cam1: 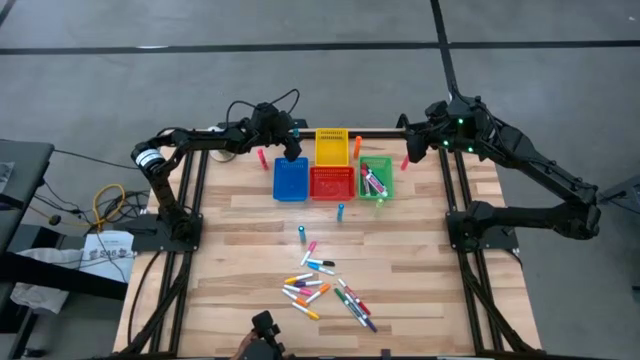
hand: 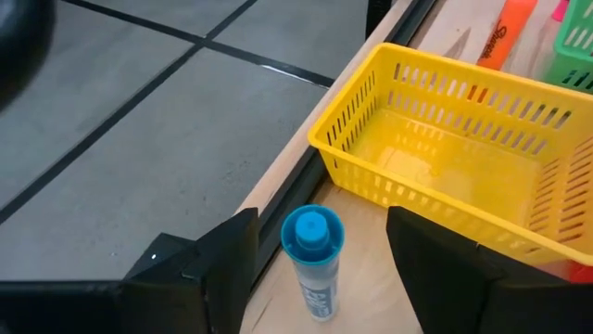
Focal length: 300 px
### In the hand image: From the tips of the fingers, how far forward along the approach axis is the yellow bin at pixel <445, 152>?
Approximately 12.5 cm.

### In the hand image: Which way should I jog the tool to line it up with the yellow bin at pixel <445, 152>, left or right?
Right, judging by the image.

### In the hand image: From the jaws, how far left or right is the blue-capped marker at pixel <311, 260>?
Should be 0.6 cm left.

